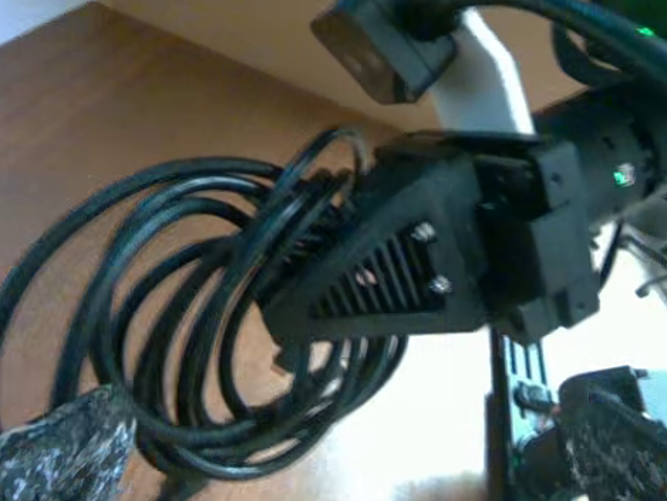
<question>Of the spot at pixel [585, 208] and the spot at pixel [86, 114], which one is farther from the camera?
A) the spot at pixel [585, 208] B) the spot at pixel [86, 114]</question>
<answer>B</answer>
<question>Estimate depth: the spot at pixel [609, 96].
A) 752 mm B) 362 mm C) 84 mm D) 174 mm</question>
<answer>D</answer>
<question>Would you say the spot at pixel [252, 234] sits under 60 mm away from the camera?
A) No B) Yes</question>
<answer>A</answer>
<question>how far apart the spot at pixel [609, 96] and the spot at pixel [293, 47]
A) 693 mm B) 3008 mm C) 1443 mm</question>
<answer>A</answer>
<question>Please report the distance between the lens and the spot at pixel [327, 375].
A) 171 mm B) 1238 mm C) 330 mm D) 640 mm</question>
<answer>A</answer>
